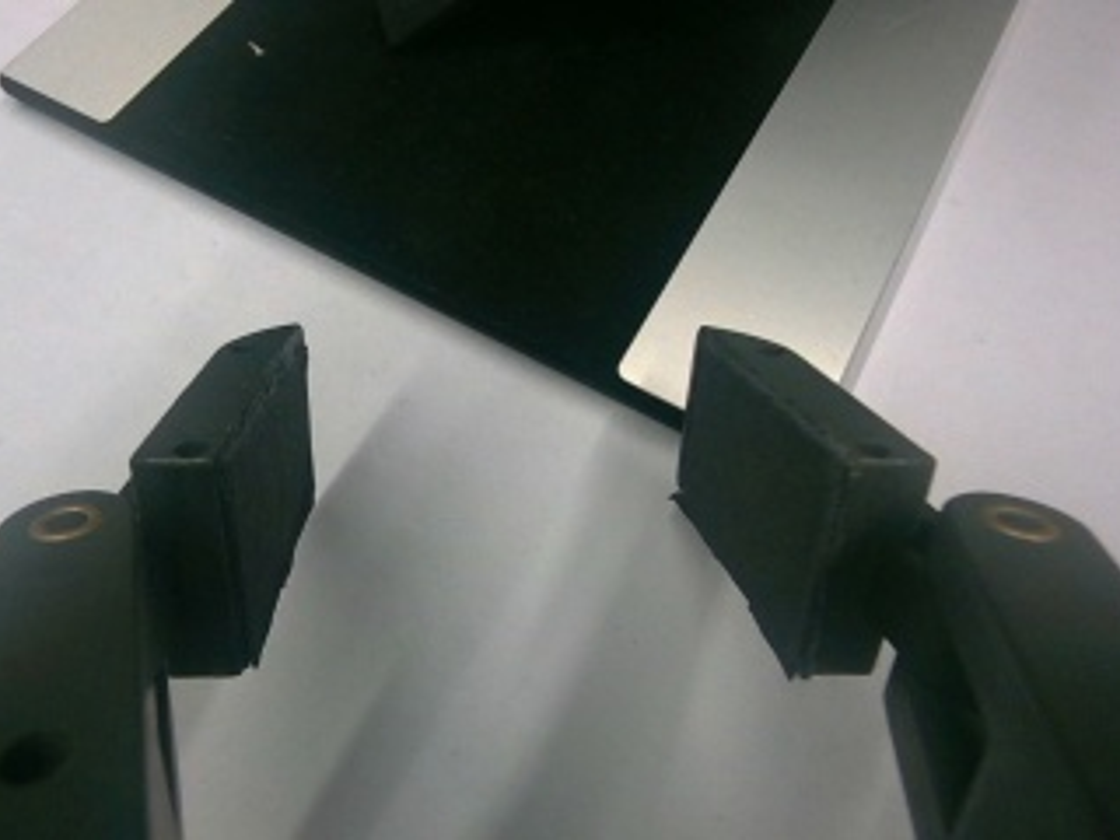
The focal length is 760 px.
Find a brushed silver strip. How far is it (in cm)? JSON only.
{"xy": [810, 194], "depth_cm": 13.1}
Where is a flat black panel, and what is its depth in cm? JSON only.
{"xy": [533, 159], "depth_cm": 13.5}
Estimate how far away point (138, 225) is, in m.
0.134
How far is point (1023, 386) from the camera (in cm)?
11.4
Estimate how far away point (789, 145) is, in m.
0.136
